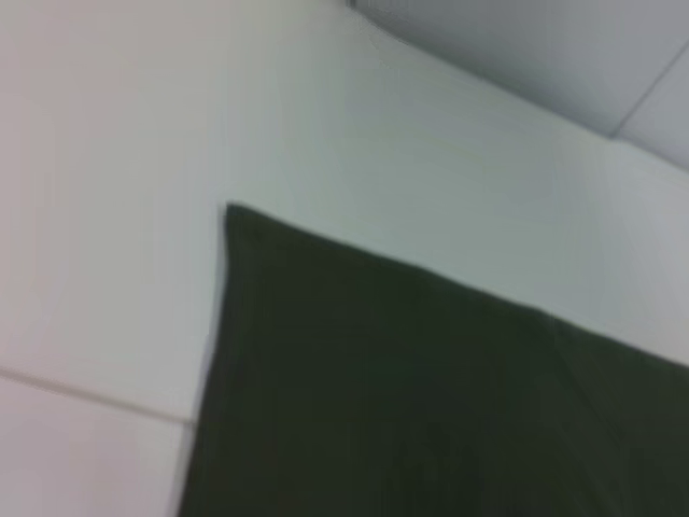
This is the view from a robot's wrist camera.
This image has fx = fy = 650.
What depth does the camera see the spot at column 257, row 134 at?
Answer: roughly 49.3 cm
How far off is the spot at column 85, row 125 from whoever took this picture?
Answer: roughly 41.6 cm
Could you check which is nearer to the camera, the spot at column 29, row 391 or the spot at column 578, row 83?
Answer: the spot at column 29, row 391
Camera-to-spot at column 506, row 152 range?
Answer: roughly 66.4 cm
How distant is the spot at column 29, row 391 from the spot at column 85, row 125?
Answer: roughly 19.7 cm
